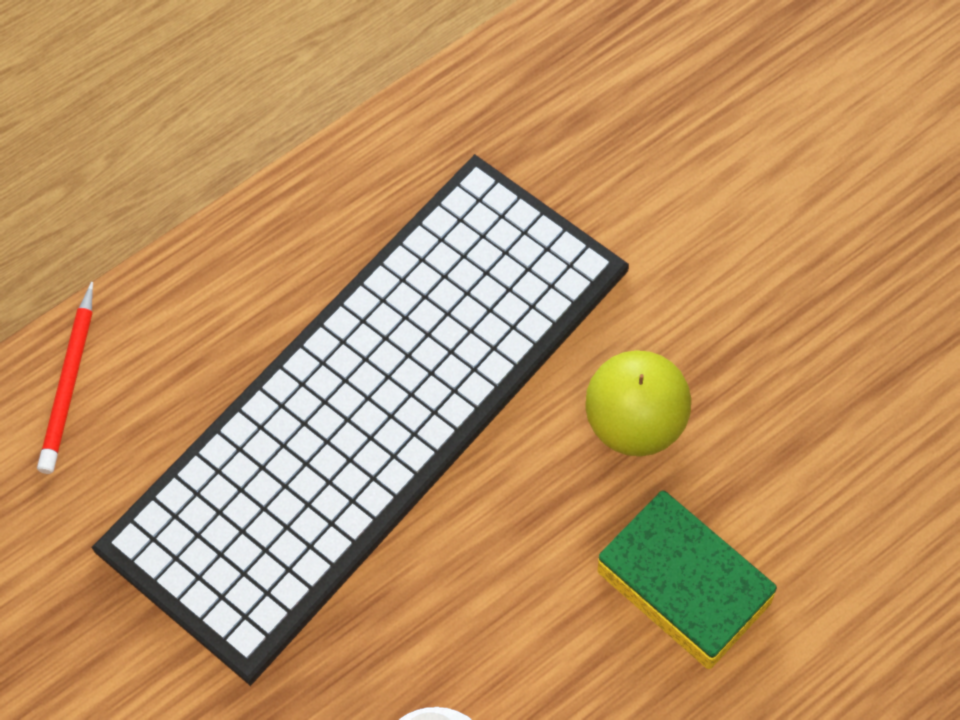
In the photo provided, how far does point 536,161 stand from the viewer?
1285 mm

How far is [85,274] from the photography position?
7.145ft

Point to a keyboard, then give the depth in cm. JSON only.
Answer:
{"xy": [359, 417], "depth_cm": 118.9}

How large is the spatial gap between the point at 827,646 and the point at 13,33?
59.82 inches

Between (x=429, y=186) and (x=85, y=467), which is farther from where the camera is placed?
(x=429, y=186)

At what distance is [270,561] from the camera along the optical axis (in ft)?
3.774

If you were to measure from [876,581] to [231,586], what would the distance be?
38.5 cm

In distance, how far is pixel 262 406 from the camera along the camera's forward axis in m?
1.194

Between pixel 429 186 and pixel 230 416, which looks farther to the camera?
pixel 429 186

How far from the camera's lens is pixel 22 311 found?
2160 millimetres

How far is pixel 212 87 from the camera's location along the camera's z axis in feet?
7.487

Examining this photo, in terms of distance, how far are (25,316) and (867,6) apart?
1.149 meters

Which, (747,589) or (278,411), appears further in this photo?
(278,411)

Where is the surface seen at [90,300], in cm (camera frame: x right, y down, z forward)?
(-25.1, -3.8, 124.0)

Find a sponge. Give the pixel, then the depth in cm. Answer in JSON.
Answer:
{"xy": [686, 579], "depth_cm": 112.6}

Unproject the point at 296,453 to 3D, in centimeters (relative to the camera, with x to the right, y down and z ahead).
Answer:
(-11.2, 5.7, 118.2)

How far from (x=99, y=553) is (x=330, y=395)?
0.170 metres

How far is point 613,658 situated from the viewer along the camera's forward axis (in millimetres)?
1137

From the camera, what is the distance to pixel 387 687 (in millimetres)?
1133
